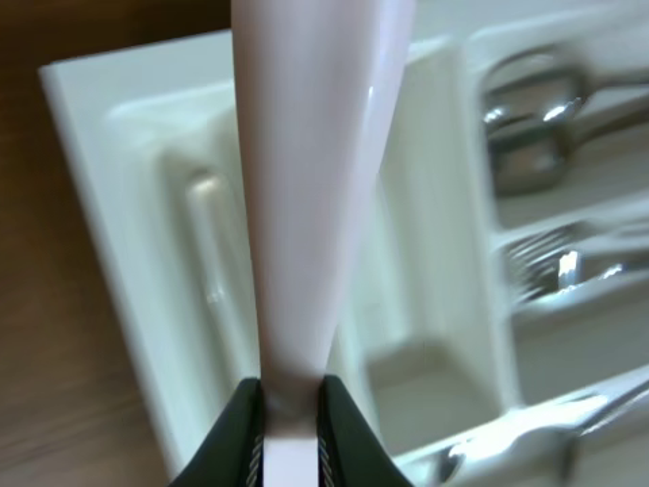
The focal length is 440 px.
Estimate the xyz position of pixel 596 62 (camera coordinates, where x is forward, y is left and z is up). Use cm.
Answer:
(27.6, -16.5, 11.0)

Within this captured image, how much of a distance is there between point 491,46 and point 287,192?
228 millimetres

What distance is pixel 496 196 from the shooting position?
272 mm

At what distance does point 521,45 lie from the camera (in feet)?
0.845

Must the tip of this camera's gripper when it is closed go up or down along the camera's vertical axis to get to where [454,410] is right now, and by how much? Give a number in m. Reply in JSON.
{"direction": "down", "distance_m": 0.060}

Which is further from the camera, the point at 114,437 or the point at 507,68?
the point at 507,68

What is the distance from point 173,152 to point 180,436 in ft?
0.459

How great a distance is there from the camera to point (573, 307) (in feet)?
0.986

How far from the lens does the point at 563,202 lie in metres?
0.285

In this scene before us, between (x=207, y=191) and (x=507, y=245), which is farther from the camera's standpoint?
(x=507, y=245)

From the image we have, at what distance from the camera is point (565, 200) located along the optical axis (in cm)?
28.5

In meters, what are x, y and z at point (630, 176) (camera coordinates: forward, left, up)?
(0.295, -0.197, 0.043)

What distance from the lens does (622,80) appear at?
0.928 ft

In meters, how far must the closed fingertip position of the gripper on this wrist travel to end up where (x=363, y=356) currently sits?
0.179

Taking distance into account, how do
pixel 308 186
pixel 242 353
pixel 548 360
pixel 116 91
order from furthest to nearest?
1. pixel 548 360
2. pixel 242 353
3. pixel 116 91
4. pixel 308 186

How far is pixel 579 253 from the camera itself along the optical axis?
0.294 m

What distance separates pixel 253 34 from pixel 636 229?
32.6 cm

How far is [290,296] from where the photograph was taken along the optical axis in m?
0.079

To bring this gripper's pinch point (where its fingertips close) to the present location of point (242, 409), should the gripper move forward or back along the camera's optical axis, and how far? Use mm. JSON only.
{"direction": "back", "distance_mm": 20}

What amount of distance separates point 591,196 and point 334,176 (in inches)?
10.98

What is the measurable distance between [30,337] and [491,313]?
244 millimetres

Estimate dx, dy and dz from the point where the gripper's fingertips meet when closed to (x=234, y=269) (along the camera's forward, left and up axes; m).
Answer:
(0.146, 0.043, 0.019)

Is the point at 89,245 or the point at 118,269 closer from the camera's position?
the point at 118,269

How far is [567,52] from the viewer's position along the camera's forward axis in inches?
10.62

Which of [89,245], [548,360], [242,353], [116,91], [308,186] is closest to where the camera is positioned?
[308,186]

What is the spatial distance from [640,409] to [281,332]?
1.165 ft

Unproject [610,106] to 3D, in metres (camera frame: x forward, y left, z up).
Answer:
(0.283, -0.177, 0.085)
